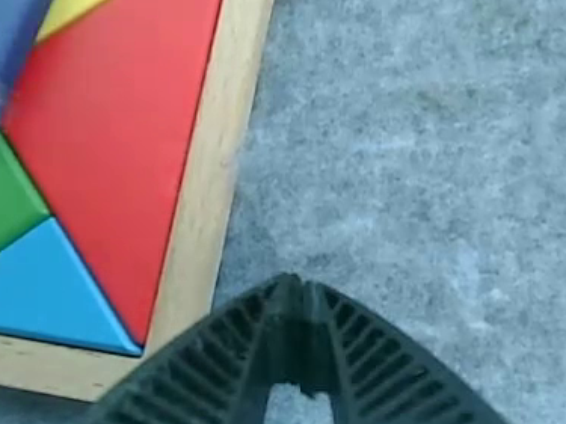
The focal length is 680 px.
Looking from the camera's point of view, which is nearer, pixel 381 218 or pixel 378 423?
pixel 378 423

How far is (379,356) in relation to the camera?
0.328 ft

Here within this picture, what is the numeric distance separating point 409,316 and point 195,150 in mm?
57

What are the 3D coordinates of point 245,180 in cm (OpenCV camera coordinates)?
(-0.8, -0.7, 15.0)

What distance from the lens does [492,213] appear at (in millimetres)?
143

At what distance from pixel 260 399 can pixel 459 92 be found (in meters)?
0.082

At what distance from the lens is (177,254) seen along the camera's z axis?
0.141m

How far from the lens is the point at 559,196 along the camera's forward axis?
0.142 meters

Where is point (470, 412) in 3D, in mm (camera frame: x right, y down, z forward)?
(24, 26, 88)

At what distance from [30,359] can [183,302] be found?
31 mm

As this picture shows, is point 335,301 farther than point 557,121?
No

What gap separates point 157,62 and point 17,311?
0.189ft

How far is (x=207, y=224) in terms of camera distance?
0.464ft

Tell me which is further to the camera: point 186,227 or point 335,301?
point 186,227

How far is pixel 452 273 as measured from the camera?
0.141 m

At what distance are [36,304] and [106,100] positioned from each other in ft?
0.143

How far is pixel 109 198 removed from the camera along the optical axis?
144mm

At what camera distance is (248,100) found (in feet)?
0.485

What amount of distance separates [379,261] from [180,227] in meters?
0.042

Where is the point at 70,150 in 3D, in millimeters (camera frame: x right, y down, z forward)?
(-44, -13, 147)

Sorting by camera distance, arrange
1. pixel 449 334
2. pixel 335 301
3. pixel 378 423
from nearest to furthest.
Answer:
pixel 378 423 < pixel 335 301 < pixel 449 334

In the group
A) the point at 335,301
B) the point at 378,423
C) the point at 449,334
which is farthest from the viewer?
the point at 449,334

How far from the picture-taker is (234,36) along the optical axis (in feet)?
0.486
